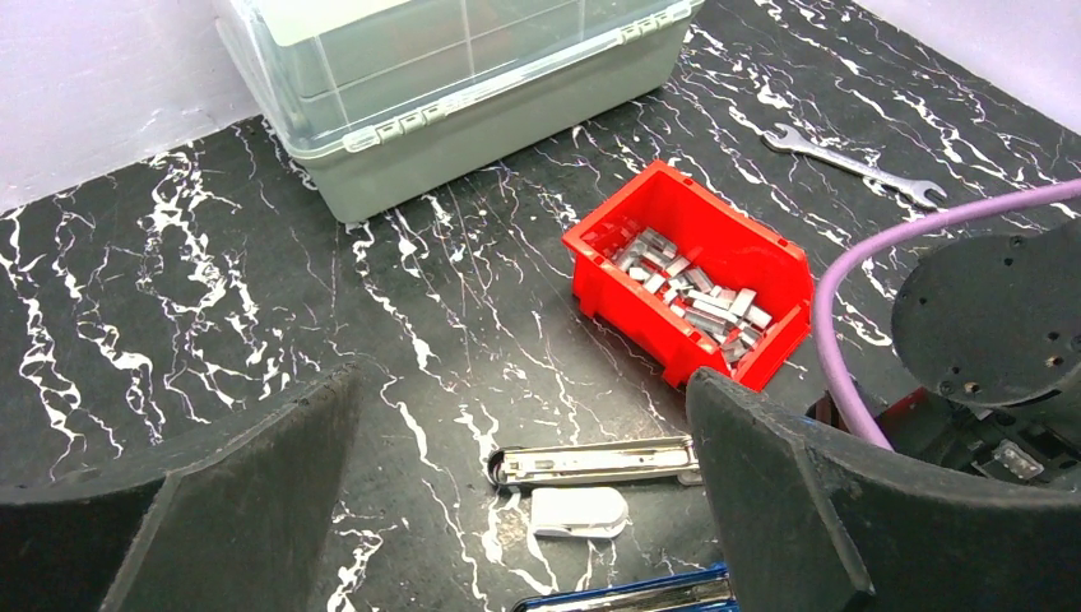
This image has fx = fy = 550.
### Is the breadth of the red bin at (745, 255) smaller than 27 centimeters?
Yes

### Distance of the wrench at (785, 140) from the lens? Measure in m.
0.580 meters

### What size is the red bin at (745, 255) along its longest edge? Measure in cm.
18.3 centimeters

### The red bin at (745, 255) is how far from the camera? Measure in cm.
44.6 centimeters

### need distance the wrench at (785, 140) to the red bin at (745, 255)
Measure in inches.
8.4 inches

